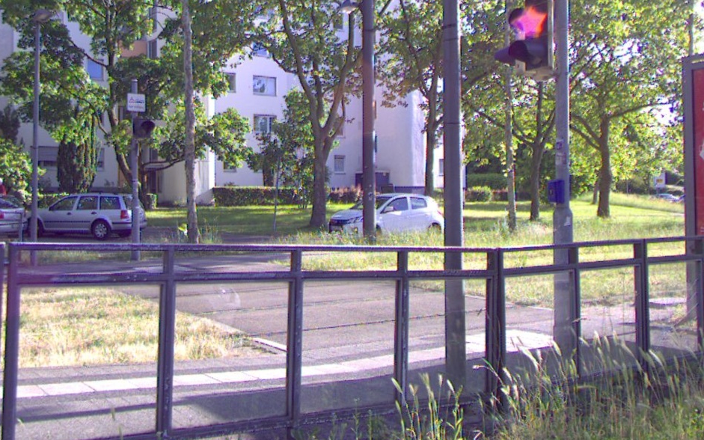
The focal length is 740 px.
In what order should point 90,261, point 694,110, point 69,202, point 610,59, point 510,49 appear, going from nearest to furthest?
point 510,49 < point 694,110 < point 90,261 < point 69,202 < point 610,59

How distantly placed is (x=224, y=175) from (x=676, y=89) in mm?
45175

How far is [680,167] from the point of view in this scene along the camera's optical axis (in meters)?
8.37

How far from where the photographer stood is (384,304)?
880 cm

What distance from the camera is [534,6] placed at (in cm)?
647

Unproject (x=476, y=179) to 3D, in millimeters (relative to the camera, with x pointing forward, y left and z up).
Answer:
(63789, -10057, 3253)

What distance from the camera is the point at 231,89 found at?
171 feet

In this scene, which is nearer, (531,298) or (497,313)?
(497,313)

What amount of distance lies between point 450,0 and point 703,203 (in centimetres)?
486

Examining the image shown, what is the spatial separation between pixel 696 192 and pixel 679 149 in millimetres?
469

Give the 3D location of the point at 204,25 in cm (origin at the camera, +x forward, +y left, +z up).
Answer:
(2335, 481, 610)

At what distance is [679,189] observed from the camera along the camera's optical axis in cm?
836

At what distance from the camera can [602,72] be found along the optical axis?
4469 cm

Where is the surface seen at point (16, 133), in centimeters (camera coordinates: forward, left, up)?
(4112, 1995, 489)

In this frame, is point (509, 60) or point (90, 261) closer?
point (509, 60)

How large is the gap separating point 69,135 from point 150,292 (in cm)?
3301

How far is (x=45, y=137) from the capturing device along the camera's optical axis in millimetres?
42381

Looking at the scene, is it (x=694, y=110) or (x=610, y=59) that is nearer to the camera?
(x=694, y=110)

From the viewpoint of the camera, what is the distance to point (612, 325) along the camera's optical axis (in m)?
7.76

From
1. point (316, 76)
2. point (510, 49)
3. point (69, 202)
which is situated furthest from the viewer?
point (316, 76)

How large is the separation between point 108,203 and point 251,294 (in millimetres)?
14467

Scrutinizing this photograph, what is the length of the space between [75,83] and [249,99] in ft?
52.2

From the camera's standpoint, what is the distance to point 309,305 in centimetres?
850
